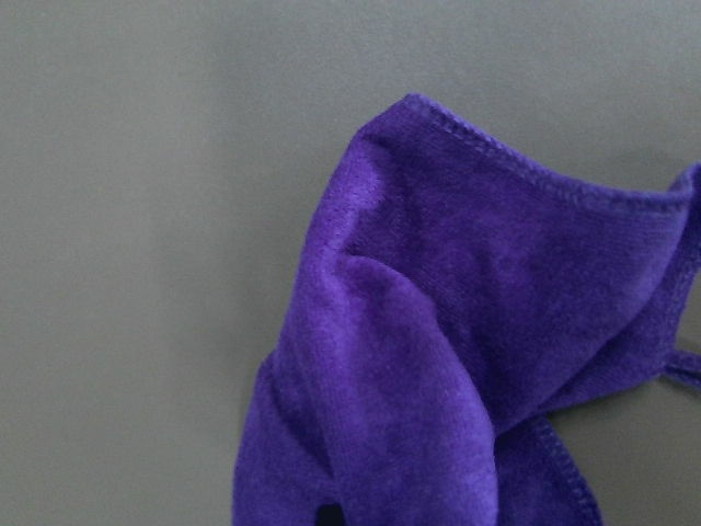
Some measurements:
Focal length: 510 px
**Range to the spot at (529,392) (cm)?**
15.8 centimetres.

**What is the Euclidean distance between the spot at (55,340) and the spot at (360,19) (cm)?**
16.7 centimetres.

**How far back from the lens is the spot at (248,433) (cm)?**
16.9 centimetres.

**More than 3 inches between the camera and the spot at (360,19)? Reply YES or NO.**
YES.

